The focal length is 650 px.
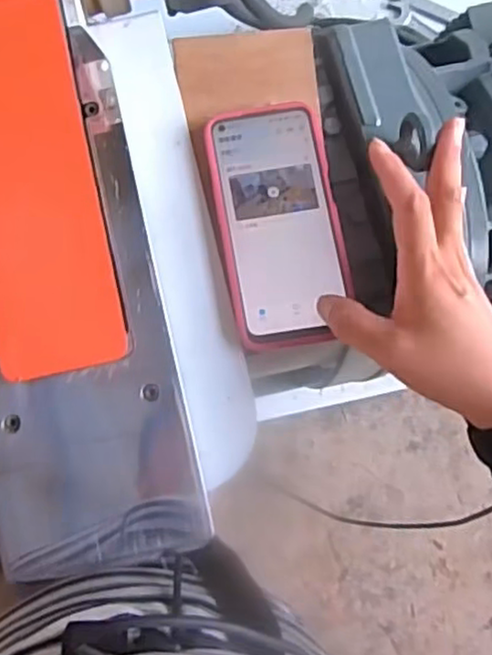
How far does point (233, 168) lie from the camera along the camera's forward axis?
0.442m

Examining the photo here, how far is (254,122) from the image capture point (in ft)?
1.459

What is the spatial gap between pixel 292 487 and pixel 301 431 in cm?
10.4

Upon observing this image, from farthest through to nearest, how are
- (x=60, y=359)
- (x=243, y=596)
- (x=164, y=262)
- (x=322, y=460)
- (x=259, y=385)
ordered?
(x=322, y=460) > (x=259, y=385) > (x=243, y=596) > (x=164, y=262) > (x=60, y=359)

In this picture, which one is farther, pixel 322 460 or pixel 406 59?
pixel 322 460

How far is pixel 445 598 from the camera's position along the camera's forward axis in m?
1.327

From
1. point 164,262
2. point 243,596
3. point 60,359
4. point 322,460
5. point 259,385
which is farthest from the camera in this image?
point 322,460

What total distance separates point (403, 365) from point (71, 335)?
194 mm

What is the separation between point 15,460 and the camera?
416 millimetres

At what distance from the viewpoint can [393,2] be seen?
0.768 metres

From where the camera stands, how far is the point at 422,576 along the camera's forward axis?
1328mm

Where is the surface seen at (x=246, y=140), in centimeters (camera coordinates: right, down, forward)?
(0.0, -13.1, 44.4)

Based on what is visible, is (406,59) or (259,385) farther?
(259,385)

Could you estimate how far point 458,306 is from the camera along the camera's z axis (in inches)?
15.26

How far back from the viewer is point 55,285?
39.3 cm

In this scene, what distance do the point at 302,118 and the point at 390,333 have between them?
0.163 m

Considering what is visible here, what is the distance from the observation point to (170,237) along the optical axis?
17.26 inches

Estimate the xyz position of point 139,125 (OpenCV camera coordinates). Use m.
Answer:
(-0.074, -0.141, 0.431)

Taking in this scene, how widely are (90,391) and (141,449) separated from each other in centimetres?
4.9

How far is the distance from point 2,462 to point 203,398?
0.444 ft

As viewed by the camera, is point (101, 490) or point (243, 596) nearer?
point (101, 490)

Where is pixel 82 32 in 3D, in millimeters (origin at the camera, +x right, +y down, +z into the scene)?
(-118, -215, 436)

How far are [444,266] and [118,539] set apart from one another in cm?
25.7
